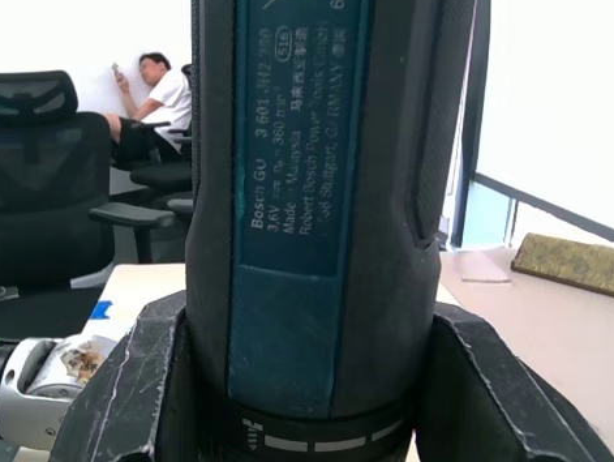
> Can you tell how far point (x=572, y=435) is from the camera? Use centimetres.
6.0 cm.
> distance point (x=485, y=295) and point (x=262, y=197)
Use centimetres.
It comes to 55.2 cm.
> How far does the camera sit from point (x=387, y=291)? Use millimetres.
Its depth is about 65 mm.
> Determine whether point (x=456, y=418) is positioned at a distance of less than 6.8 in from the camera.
yes
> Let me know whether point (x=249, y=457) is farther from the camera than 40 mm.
yes
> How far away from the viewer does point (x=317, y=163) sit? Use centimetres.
Its depth is about 6.1 cm.
